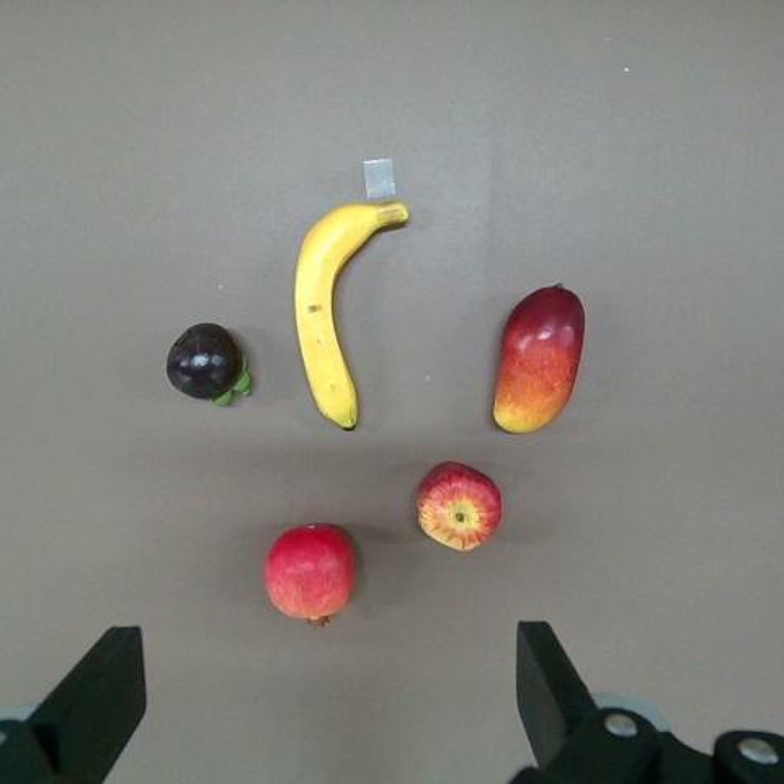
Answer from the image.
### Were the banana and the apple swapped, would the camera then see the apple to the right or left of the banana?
Left.

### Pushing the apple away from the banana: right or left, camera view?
Right.

